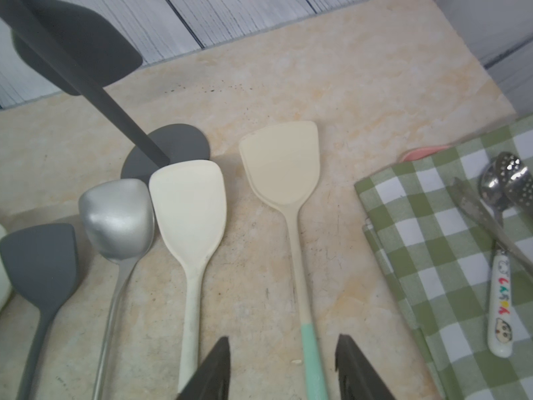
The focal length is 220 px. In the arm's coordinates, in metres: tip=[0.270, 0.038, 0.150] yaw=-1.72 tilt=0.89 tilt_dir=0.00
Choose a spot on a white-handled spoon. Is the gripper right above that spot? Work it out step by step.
White-handled spoon: at (500, 311)
Where the gripper would land: (312, 329)
Offset right in the image ≈ 0.160 m
Offset up in the image ≈ 0.014 m
Image right, in the arm's axes = (cos(yaw), sin(yaw)) = (cos(-1.72), sin(-1.72)) = (-0.149, -0.989)
Image up, in the arm's axes = (-sin(yaw), cos(yaw)) = (0.989, -0.149)
Move = offset right · image right + offset up · image up = 0.160 · (-0.149, -0.989) + 0.014 · (0.989, -0.149) = (-0.010, -0.160) m
Goal = tip + move = (0.270, 0.038) + (-0.010, -0.160) = (0.260, -0.122) m
Length of the move = √((-0.010)² + (-0.160)²) = 0.160 m
Lined up (within 0.02 m)? 0.160 ≥ 0.02, so no
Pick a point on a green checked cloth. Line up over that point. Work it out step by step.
Green checked cloth: at (455, 242)
Where the gripper would land: (312, 329)
Offset right in the image ≈ 0.140 m
Offset up in the image ≈ 0.072 m
Image right, in the arm's axes = (cos(yaw), sin(yaw)) = (cos(-1.72), sin(-1.72)) = (-0.149, -0.989)
Image up, in the arm's axes = (-sin(yaw), cos(yaw)) = (0.989, -0.149)
Move = offset right · image right + offset up · image up = 0.140 · (-0.149, -0.989) + 0.072 · (0.989, -0.149) = (0.050, -0.149) m
Goal = tip + move = (0.270, 0.038) + (0.050, -0.149) = (0.320, -0.111) m
Length of the move = √(0.050² + (-0.149)²) = 0.157 m
Lined up to begin with (within 0.02 m)? 0.157 ≥ 0.02, so no
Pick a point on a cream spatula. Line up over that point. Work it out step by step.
Cream spatula: at (281, 166)
Where the gripper would land: (312, 329)
Offset right in the image ≈ -0.029 m
Offset up in the image ≈ 0.169 m
Image right, in the arm's axes = (cos(yaw), sin(yaw)) = (cos(-1.72), sin(-1.72)) = (-0.149, -0.989)
Image up, in the arm's axes = (-sin(yaw), cos(yaw)) = (0.989, -0.149)
Move = offset right · image right + offset up · image up = -0.029 · (-0.149, -0.989) + 0.169 · (0.989, -0.149) = (0.171, 0.003) m
Goal = tip + move = (0.270, 0.038) + (0.171, 0.003) = (0.441, 0.041) m
Length of the move = √(0.171² + 0.003²) = 0.171 m
Lined up to begin with (within 0.02 m)? 0.171 ≥ 0.02, so no
